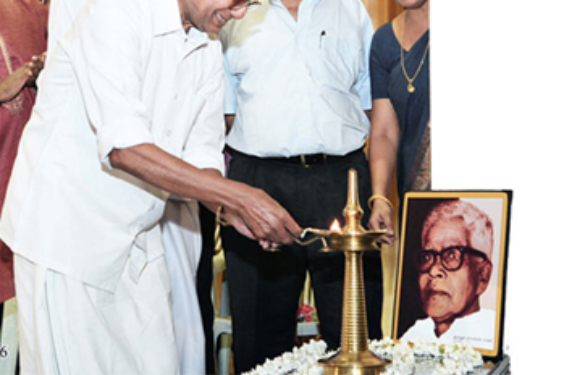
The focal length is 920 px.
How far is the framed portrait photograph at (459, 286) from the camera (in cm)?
172.6
